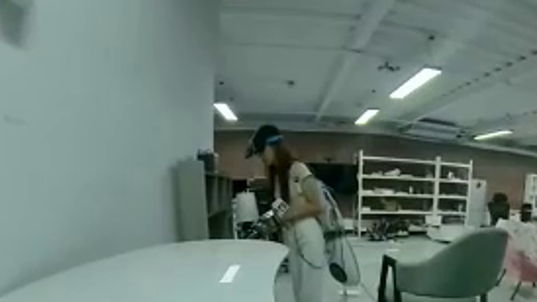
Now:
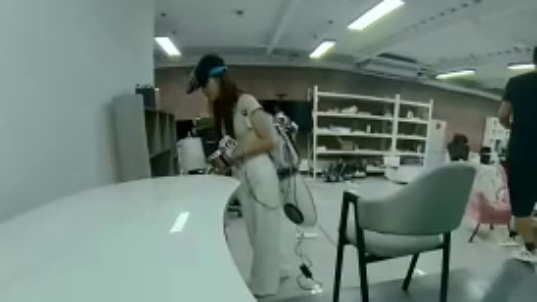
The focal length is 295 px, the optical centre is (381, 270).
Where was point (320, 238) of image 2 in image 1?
[362, 295]
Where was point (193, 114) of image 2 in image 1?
[249, 175]
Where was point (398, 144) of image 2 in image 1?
[440, 203]
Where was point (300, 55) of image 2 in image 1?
[347, 122]
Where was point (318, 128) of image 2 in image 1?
[363, 190]
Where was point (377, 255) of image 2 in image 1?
out of view
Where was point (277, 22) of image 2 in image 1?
[325, 92]
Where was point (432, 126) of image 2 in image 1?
[472, 185]
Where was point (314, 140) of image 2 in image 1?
[359, 201]
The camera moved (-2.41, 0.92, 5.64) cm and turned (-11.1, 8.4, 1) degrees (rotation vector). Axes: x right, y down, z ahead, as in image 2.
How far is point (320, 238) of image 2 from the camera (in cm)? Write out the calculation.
Same point in image 1: (362, 295)
Lens distortion: small
Without the rotation = (362, 295) rotated by (11.1, -8.4, -1) degrees = (318, 238)
Shift in x = 318 - 320 = -2 px, too small to triangulate
Depth by eye: about 302.2 cm
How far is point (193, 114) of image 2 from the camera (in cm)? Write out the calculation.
Same point in image 1: (249, 175)
Lens distortion: too large to triangulate
Depth by eye: about 469.1 cm
